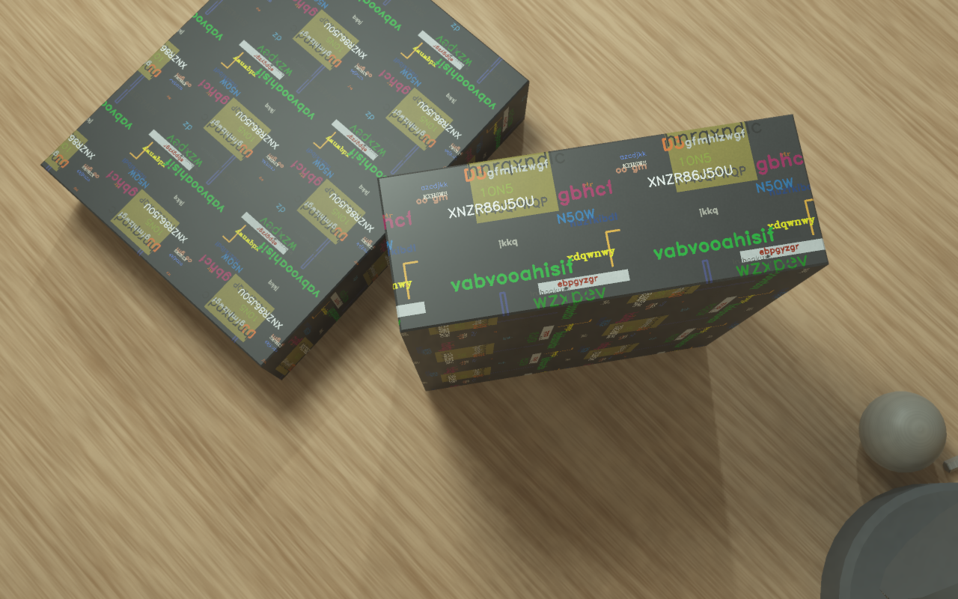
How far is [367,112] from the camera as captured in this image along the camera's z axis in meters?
0.520

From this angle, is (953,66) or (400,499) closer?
(400,499)

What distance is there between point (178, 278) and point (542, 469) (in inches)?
8.56

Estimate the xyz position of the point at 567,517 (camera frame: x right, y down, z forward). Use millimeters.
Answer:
(48, 118, 533)

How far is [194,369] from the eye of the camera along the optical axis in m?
0.548

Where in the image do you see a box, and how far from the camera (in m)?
(597, 249), 0.361 m

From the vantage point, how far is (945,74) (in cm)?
58.6

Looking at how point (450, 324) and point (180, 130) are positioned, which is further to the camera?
point (180, 130)

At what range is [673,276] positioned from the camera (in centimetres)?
35.9

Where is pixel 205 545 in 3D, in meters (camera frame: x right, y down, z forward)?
(-0.147, 0.132, 0.529)

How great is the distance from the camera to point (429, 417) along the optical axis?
543 millimetres

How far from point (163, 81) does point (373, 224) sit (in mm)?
138

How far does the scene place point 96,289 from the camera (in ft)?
1.827

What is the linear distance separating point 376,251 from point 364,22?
0.410 feet

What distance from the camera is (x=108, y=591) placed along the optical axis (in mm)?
524

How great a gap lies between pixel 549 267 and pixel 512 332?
4.5 cm

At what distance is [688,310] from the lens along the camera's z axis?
16.29 inches
